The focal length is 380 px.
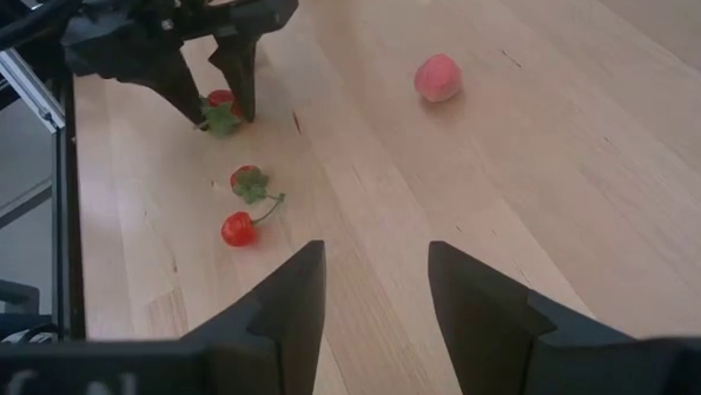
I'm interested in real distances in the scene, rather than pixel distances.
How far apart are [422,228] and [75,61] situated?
0.25 metres

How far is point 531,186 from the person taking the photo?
0.781ft

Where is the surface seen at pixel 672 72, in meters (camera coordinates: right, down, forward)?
(0.203, -0.079, 0.239)

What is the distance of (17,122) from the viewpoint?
18.98 inches

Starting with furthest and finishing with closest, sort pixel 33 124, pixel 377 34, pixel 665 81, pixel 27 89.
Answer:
pixel 33 124 → pixel 27 89 → pixel 377 34 → pixel 665 81

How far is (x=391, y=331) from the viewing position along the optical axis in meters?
0.23

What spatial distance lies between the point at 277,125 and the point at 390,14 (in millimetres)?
142

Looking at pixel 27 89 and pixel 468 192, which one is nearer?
pixel 468 192

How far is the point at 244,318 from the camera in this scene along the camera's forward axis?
0.201 ft

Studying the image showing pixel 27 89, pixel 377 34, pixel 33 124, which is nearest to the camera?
pixel 377 34

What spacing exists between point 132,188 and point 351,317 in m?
0.25

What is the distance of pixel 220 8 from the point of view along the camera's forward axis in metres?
0.27

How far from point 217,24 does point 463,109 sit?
18.6 cm

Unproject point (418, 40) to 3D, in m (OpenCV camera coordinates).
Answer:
(0.057, -0.131, 0.318)

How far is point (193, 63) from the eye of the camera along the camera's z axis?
410mm

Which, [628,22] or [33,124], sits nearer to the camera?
[628,22]

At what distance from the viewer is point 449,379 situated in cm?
20.9

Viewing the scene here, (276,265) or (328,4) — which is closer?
(276,265)

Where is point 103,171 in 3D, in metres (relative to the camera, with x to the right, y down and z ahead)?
(-0.252, -0.026, 0.387)

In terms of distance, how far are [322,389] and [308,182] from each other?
14.5 centimetres

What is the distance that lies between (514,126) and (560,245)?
0.283ft

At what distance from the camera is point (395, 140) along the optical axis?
11.23 inches

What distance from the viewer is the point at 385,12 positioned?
1.131 ft
